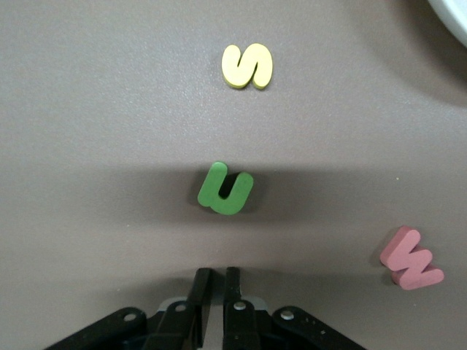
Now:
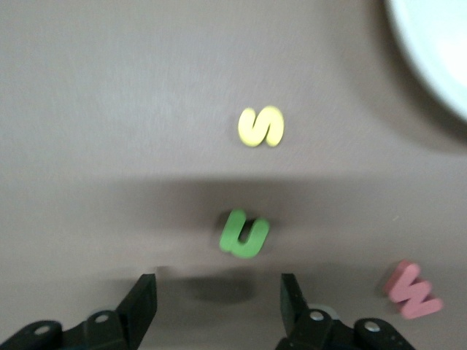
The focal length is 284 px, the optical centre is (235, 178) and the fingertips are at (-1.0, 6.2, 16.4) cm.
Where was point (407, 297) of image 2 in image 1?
[406, 266]
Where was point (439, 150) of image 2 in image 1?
[451, 103]
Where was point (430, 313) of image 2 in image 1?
[429, 284]
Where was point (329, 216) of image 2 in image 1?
[322, 174]
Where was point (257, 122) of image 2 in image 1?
[243, 60]
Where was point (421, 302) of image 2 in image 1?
[420, 273]
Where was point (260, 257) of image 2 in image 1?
[244, 217]
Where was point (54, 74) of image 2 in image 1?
out of view
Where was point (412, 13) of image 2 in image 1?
out of view
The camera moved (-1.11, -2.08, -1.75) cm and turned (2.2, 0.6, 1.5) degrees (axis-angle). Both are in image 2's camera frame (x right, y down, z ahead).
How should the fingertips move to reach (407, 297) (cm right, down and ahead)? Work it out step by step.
In image 1: (406, 266)
Lens distortion: small
Corrected for the turn = (406, 266) rotated by (-2.2, -0.6, -1.5) degrees = (406, 273)
Shift in y = 273 − 297 = -24 px
Pixels from centre = 273 − 178 = 95 px
Depth = (focal length × move down − pixels from centre × move ahead) ÷ shift = (284 × (-2.08) − 95 × (-1.75)) ÷ (-24) = (-590.72 − (-166.25)) ÷ (-24) = -424.47 ÷ (-24) = 17.7 cm
Right of the camera ≈ 10.9 cm
Down from the camera ≈ 7.6 cm
Offset = (right, down, depth) − fingertips = (10.9, 7.6, 17.7) − (-1.0, 6.2, 16.4) = (11.9, 1.4, 1.3) cm
Between the fingers? no
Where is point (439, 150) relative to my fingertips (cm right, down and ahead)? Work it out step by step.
In image 1: (451, 103)
Lens distortion: small
Corrected for the turn = (451, 103) rotated by (-2.2, -0.6, -1.5) degrees = (442, 110)
Shift in y = 110 − 150 = -40 px
Pixels from centre = 110 − 178 = -68 px
Depth = (focal length × move down − pixels from centre × move ahead) ÷ shift = (284 × (-2.08) − (-68) × (-1.75)) ÷ (-40) = (-590.72 − 119) ÷ (-40) = -709.72 ÷ (-40) = 17.7 cm
Right of the camera ≈ 12.9 cm
Down from the camera ≈ -1.8 cm
Offset = (right, down, depth) − fingertips = (12.9, -1.8, 17.7) − (-1.0, 6.2, 16.4) = (13.9, -8.0, 1.3) cm
Between the fingers? no
